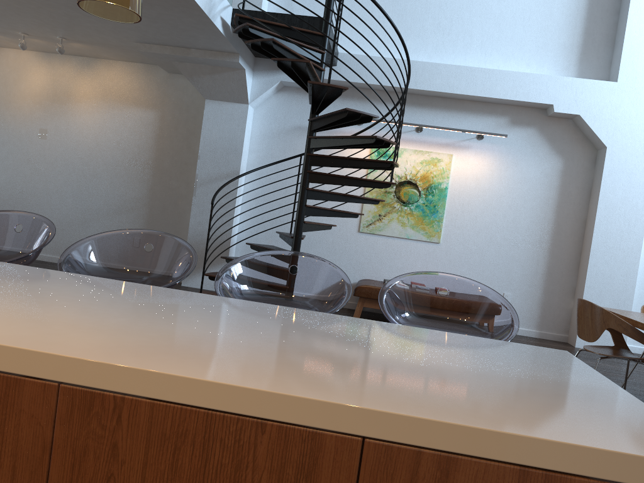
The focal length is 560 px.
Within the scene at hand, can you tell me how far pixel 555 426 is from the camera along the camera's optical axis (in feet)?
3.28

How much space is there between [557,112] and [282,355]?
22.3 ft

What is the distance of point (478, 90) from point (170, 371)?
22.5ft

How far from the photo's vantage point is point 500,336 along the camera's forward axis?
2070 millimetres

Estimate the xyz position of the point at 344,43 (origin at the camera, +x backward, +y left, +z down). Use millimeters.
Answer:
(-7576, -303, -2695)

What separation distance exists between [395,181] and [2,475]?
6.81 m

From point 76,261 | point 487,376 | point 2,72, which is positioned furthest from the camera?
point 2,72

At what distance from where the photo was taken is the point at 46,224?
2458mm

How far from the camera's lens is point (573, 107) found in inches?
275

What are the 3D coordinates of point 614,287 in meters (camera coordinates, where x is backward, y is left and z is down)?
(-6.99, -3.67, 0.57)

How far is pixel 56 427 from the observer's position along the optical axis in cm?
102

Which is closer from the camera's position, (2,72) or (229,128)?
(229,128)

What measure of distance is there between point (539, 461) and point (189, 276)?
7.00 m

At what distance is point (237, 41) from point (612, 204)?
501 cm

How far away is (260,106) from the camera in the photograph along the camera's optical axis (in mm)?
7723

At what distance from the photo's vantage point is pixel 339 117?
5.44 meters

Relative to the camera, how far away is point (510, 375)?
1.34 meters

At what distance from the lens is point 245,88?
7.26 m

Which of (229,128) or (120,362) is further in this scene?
(229,128)

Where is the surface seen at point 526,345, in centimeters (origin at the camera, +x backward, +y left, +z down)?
(-178, -65, 33)

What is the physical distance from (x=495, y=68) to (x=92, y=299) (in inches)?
274

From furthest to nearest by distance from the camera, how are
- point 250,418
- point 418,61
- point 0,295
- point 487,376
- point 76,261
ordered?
point 418,61 → point 76,261 → point 0,295 → point 487,376 → point 250,418

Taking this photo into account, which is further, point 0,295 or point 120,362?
point 0,295
